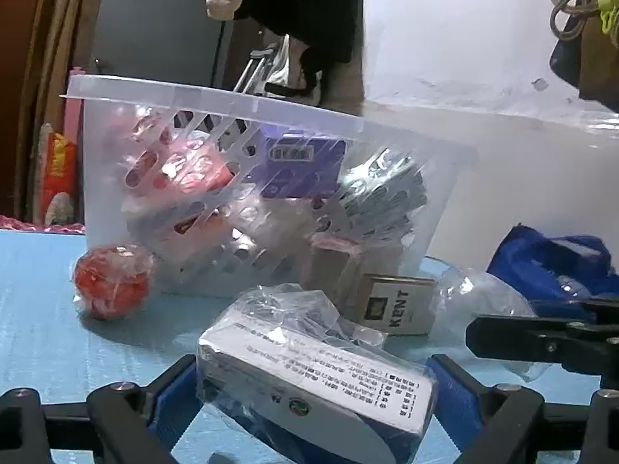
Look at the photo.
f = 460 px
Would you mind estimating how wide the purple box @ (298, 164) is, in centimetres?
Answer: Around 5.1 centimetres across.
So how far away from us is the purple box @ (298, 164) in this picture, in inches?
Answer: Around 11.0 inches.
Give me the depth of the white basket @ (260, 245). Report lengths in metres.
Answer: 0.299 metres.
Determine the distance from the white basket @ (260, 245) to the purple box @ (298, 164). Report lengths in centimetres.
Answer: approx 5.9 centimetres
